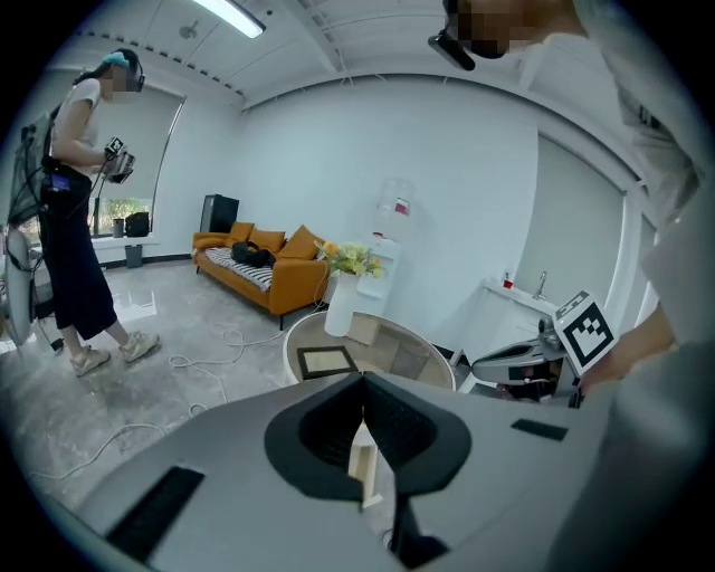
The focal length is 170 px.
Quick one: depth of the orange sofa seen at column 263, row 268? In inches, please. 53.7 in
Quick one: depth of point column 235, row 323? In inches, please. 44.1 in
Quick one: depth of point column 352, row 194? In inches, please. 57.5 in
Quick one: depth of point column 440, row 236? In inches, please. 50.2 in
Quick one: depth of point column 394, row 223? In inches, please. 45.9 in
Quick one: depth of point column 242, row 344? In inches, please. 37.5 in
